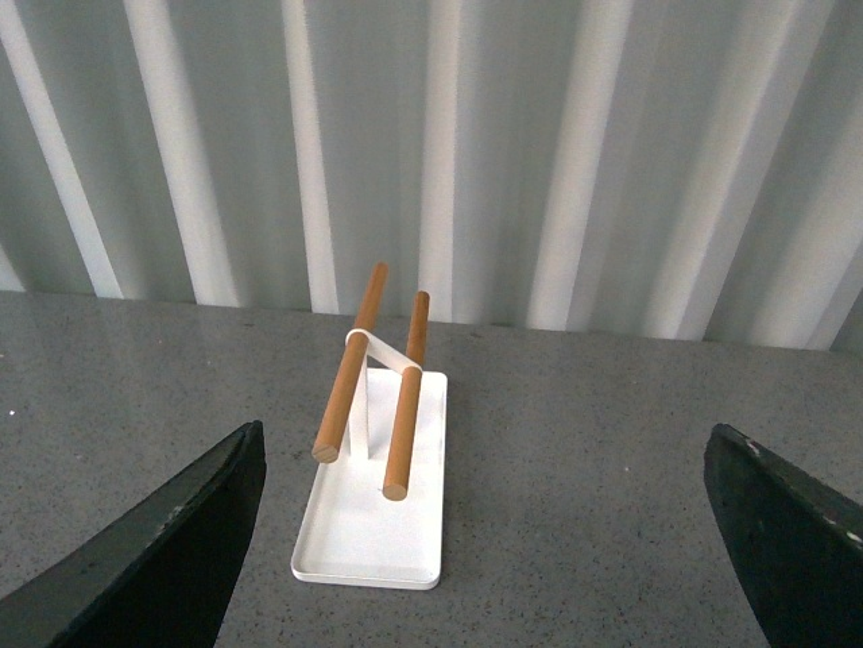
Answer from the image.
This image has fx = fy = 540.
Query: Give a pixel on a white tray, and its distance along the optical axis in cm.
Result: column 371, row 533, 40.6 cm
